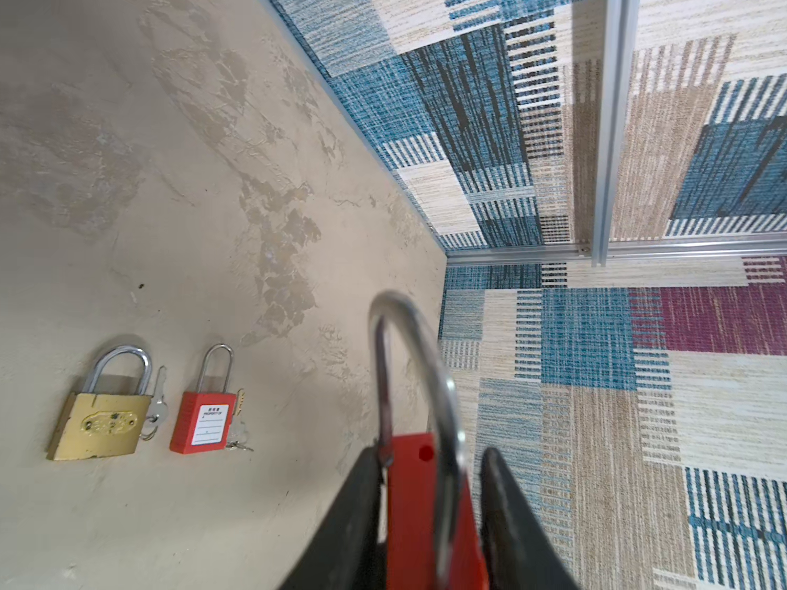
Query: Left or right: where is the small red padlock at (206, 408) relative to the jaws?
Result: left
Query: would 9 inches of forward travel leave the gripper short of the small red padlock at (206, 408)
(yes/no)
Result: No
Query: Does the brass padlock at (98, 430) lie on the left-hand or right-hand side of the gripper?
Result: left
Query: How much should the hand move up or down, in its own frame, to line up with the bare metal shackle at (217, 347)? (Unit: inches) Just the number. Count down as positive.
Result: 5.0
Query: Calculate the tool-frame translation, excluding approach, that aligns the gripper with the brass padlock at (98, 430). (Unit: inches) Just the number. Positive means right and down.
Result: [-8.9, 4.5]
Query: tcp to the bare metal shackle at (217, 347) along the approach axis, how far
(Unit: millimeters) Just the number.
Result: 209
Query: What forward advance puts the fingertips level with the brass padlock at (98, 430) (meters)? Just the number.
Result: 0.111
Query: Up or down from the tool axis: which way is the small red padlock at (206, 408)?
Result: down
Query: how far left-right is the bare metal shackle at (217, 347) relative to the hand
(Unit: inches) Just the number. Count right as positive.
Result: -7.9
